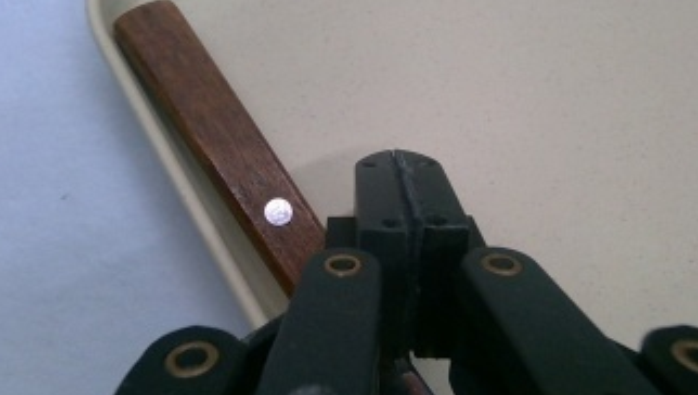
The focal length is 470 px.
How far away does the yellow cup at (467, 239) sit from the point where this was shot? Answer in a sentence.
This image doesn't seem to have a yellow cup in it.

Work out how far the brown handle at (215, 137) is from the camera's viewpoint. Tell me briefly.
About 10.2 centimeters from the camera.

